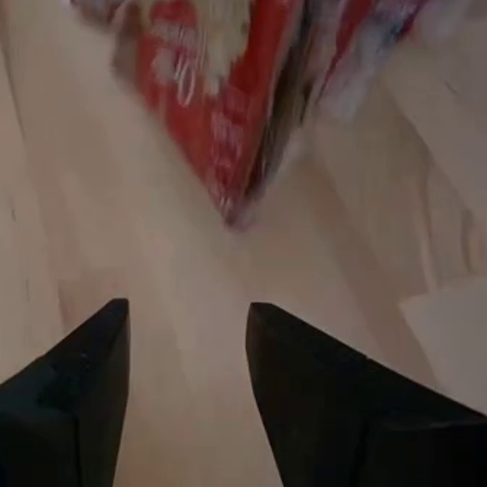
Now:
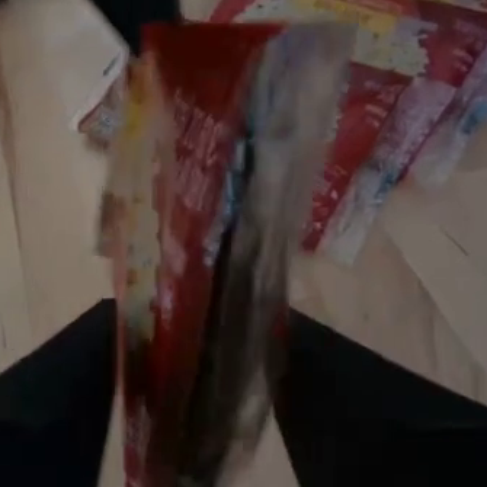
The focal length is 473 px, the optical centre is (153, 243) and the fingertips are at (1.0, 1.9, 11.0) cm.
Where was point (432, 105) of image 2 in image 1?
out of view
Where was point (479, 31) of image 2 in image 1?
out of view
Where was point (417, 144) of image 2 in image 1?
out of view
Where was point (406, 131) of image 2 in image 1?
out of view
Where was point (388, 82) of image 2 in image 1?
out of view
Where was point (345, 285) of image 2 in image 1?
[344, 141]
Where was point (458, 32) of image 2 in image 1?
out of view
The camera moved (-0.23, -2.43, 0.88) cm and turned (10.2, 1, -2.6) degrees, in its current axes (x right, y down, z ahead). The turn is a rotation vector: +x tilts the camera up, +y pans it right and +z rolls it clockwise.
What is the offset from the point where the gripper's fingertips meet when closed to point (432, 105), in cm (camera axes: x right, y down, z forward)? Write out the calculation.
In image 1: out of view, so can't triangulate
Depth by eye ≈ 24.8 cm
Right of the camera ≈ 14.8 cm
Down from the camera ≈ -7.3 cm
From the fingertips = (right, down, depth) − fingertips = (14.8, -7.3, 24.8) − (1.0, 1.9, 11.0) = (13.8, -9.2, 13.8) cm
If I closed now, would that point be between the fingertips? no
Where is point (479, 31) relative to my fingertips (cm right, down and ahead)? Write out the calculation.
In image 1: out of view, so can't triangulate
Depth by eye ≈ 25.6 cm
Right of the camera ≈ 17.9 cm
Down from the camera ≈ -11.7 cm
From the fingertips = (right, down, depth) − fingertips = (17.9, -11.7, 25.6) − (1.0, 1.9, 11.0) = (16.9, -13.6, 14.6) cm
If I closed now, would that point be between the fingertips? no
